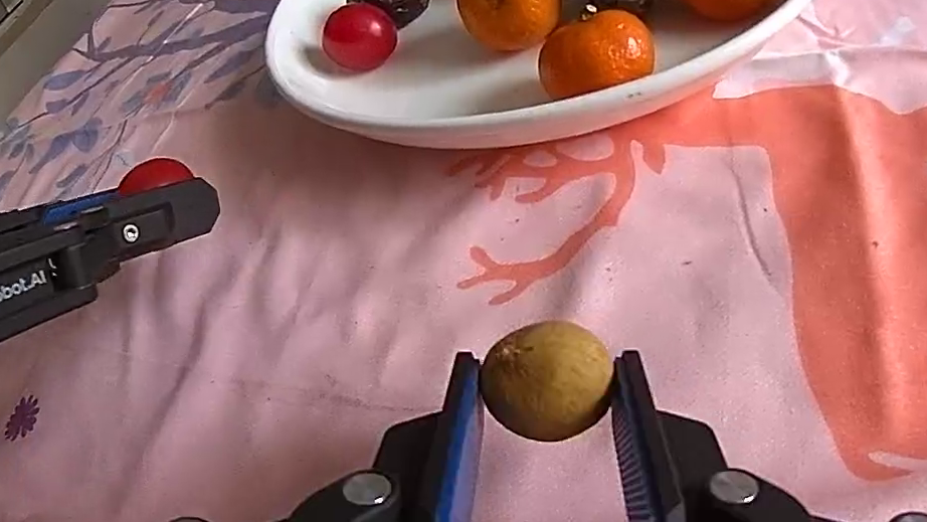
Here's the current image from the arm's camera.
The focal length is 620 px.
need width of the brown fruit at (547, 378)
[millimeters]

Somewhere near 24 millimeters.

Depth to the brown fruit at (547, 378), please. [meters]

0.107 meters.

